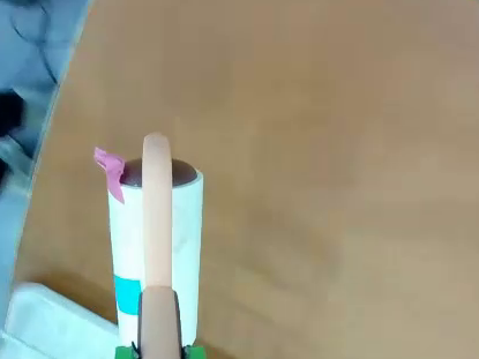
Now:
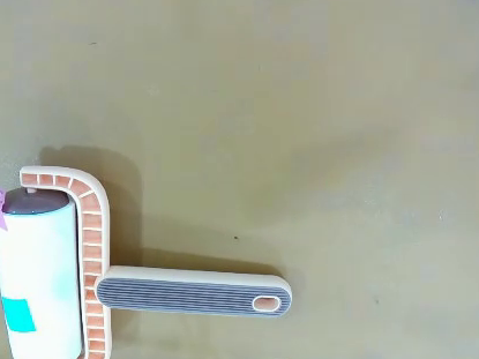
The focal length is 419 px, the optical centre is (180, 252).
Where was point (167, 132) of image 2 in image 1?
[382, 130]
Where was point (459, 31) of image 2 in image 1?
out of view
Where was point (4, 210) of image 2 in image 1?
moved
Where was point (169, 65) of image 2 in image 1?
[407, 86]
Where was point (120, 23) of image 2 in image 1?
[390, 38]
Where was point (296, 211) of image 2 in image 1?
[431, 225]
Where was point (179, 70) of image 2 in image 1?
[411, 94]
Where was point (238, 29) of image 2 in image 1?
[459, 89]
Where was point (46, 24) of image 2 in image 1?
[336, 3]
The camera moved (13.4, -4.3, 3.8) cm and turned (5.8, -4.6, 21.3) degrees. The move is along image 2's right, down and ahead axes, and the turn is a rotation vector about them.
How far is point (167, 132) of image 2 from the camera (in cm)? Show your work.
In image 1: (382, 130)
Lens distortion: too large to triangulate
Estimated depth ~ 22.4 cm
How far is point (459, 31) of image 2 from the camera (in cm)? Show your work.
In image 1: out of view, so can't triangulate
Estimated depth ~ 17.2 cm
